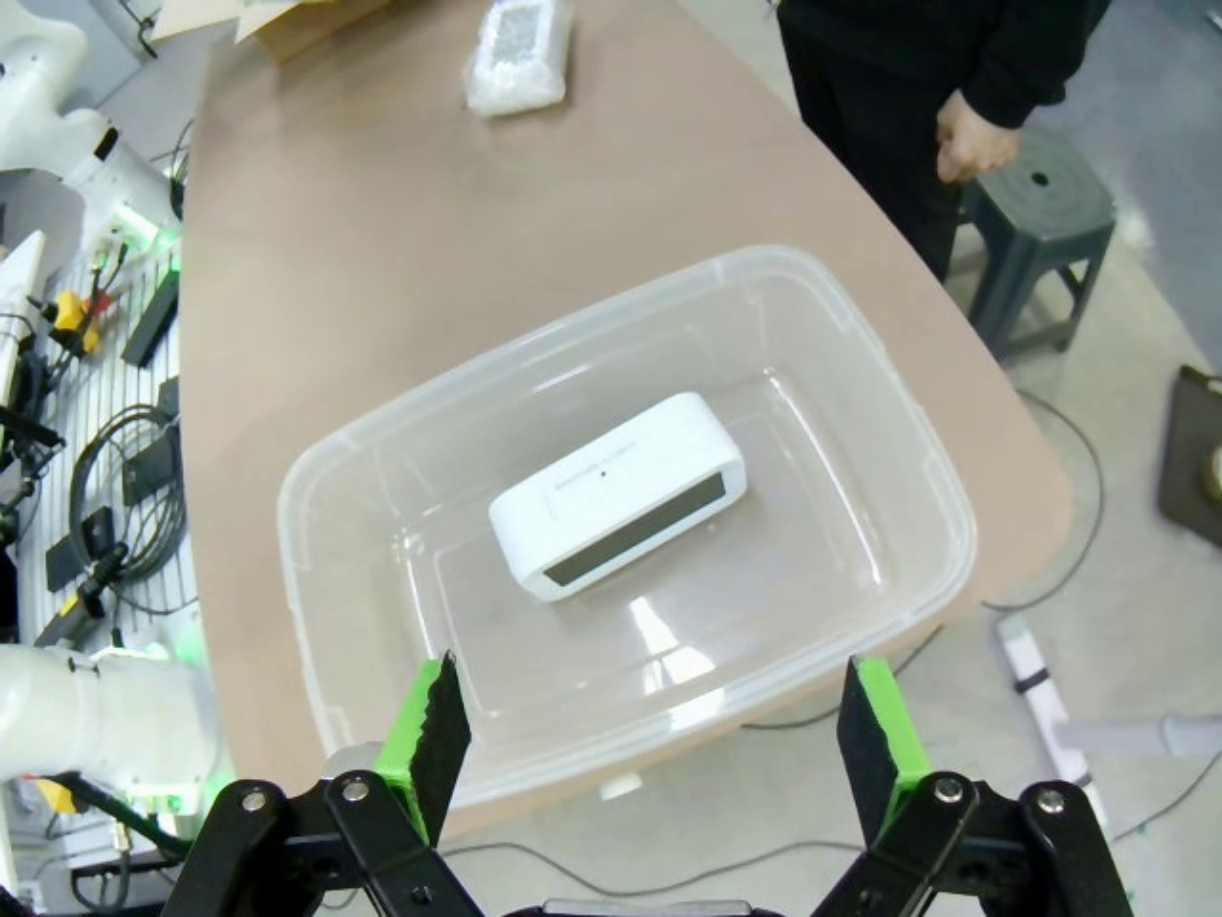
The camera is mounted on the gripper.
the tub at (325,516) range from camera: 38.2 centimetres
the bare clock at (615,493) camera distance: 35.1 centimetres
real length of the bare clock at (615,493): 13.3 centimetres
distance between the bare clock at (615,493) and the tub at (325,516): 17.3 centimetres
